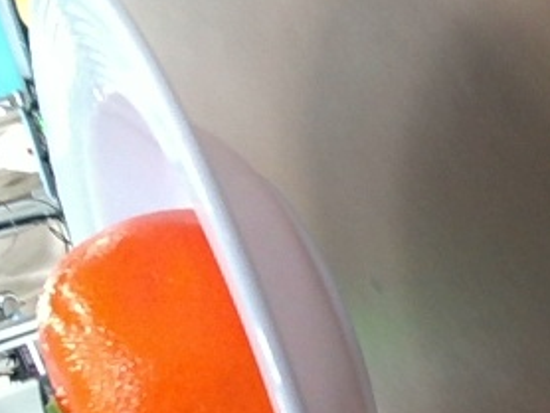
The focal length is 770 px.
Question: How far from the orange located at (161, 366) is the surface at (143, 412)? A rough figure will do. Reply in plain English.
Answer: The 3D distance between the surface at (143, 412) and the orange located at (161, 366) comes to 1 centimeter.

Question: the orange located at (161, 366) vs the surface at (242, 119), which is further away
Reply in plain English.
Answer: Depth comparison of the orange located at (161, 366) and the surface at (242, 119): the farther is the surface at (242, 119).

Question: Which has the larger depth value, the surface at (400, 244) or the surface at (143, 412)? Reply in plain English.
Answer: Depth comparison of the surface at (400, 244) and the surface at (143, 412): the farther is the surface at (400, 244).

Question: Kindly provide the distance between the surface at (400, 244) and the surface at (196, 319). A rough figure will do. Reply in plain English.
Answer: The segment joining the surface at (400, 244) and the surface at (196, 319) has a length of 14 centimeters.

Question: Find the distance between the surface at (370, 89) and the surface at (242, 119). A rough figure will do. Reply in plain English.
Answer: The direct distance between the surface at (370, 89) and the surface at (242, 119) works out to 18 centimeters.

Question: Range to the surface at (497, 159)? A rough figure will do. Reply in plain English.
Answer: The surface at (497, 159) lies at roughly 21 centimeters from the camera.

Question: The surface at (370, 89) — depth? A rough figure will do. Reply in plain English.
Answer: In camera coordinates, the surface at (370, 89) has a depth of 28 centimeters.

